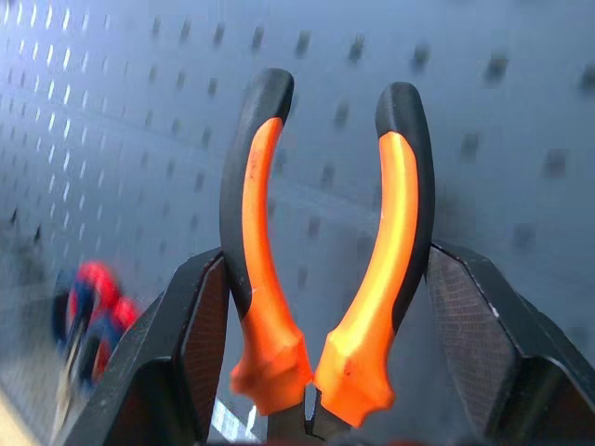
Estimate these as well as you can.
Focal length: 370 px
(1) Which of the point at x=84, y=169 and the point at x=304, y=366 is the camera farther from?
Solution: The point at x=84, y=169
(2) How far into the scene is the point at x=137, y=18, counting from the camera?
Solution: Approximately 194 mm
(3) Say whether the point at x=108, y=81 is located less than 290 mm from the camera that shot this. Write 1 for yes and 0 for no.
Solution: 1
